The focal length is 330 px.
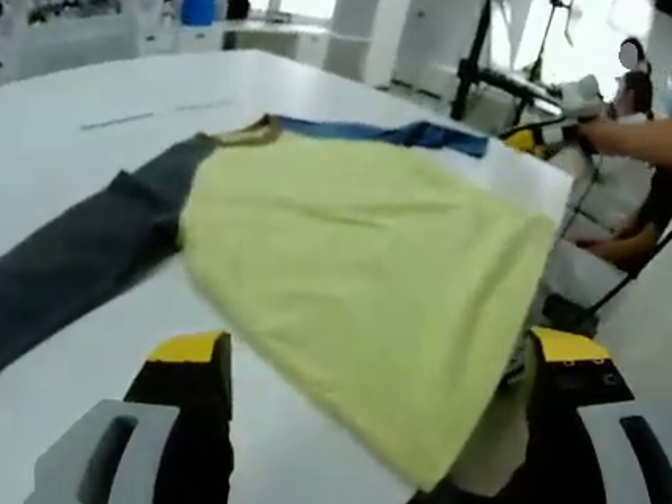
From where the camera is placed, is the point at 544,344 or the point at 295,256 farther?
the point at 295,256

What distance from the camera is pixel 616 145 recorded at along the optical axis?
1.211 feet

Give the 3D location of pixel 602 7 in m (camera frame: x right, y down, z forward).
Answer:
(3.208, -2.865, 2.210)

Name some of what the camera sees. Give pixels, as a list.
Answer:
- white desk (33, 156)

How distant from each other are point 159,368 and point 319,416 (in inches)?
4.36

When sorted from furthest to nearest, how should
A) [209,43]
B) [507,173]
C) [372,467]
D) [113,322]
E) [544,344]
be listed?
[209,43] → [507,173] → [113,322] → [372,467] → [544,344]

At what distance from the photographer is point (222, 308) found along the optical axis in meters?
0.220

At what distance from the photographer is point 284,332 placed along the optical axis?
21.1 cm

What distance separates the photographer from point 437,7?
3.579m

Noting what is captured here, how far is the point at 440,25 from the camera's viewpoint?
3.691 m

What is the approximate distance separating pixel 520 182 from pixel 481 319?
0.338 m

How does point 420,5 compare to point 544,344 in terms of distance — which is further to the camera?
point 420,5

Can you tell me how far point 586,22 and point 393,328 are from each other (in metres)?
4.632

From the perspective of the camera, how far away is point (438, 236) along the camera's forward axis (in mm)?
317

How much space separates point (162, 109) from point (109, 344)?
0.447 meters

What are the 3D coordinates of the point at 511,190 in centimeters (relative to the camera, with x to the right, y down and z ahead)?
(25.9, -8.5, 44.0)

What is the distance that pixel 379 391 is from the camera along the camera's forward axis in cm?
18.7

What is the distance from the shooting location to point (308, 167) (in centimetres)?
38.7
